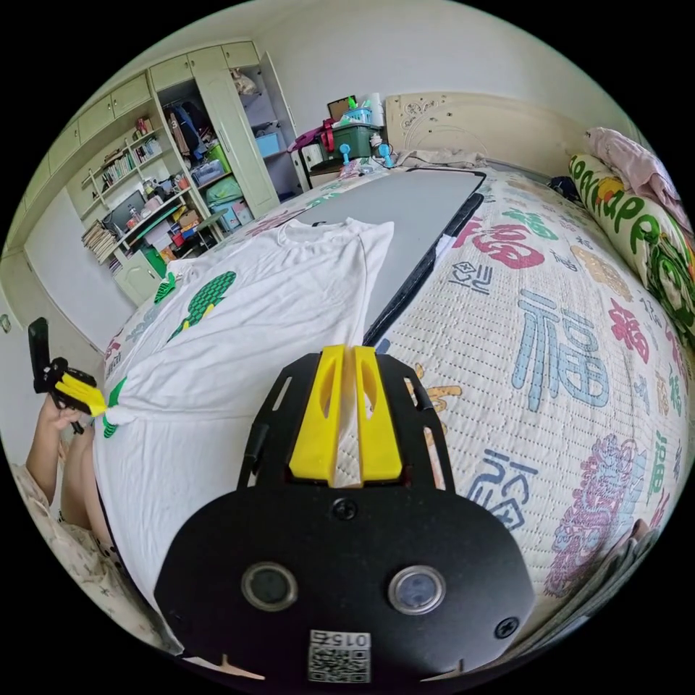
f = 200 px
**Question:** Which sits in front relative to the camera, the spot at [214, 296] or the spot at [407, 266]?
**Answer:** The spot at [407, 266]

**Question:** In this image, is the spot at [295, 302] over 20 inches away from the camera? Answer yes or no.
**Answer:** No

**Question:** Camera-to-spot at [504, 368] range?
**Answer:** 6.2 inches

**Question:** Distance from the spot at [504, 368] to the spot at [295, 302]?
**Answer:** 9.9 inches

